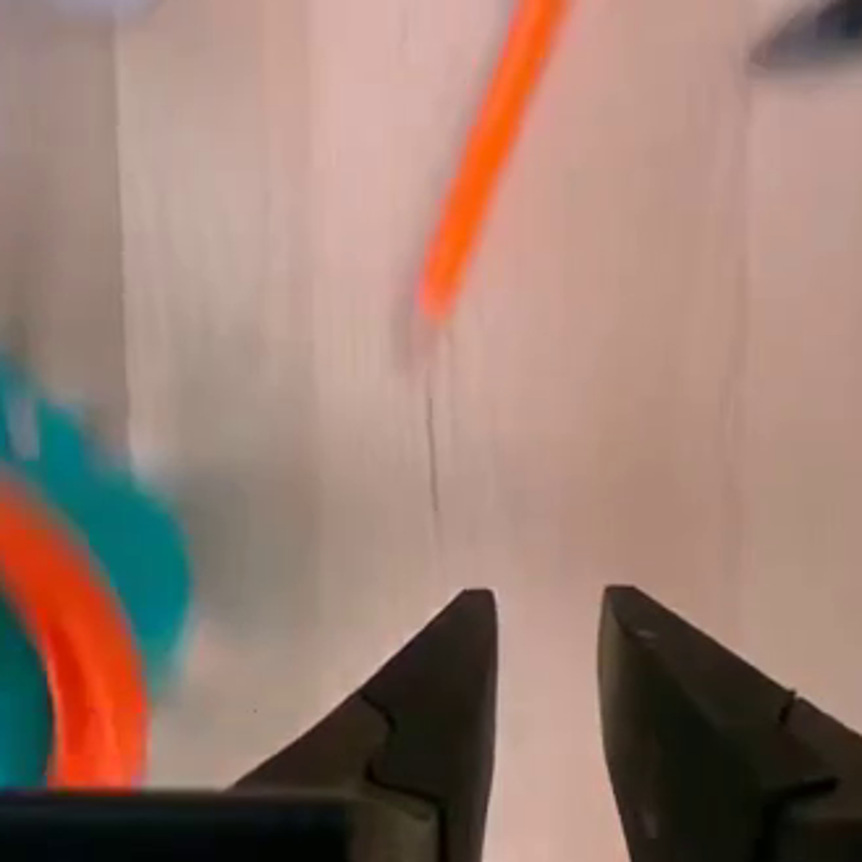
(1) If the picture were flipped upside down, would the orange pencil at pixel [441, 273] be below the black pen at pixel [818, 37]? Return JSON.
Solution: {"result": "no"}
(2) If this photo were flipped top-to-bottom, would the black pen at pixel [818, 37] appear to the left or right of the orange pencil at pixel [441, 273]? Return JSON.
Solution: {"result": "right"}
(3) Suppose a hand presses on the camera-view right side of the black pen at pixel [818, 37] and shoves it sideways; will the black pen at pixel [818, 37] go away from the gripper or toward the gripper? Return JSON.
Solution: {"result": "toward the gripper"}
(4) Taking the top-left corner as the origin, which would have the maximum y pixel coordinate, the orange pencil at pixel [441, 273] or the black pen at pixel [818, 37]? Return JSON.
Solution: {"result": "the orange pencil"}
